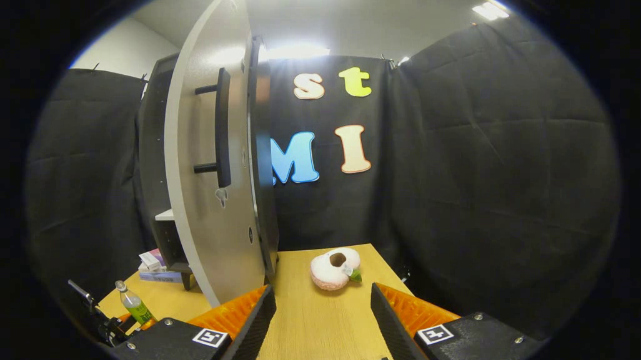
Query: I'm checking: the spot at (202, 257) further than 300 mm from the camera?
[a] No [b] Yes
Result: [a]
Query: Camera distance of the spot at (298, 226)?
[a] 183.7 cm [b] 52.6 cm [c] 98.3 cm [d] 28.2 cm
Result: [c]
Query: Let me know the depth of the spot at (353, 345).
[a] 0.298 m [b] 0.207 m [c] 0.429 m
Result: [a]
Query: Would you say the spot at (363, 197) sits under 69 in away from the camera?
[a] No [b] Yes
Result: [b]
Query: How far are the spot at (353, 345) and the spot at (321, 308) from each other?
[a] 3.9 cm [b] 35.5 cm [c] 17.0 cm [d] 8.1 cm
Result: [c]
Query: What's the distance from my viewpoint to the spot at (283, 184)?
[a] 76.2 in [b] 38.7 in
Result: [b]
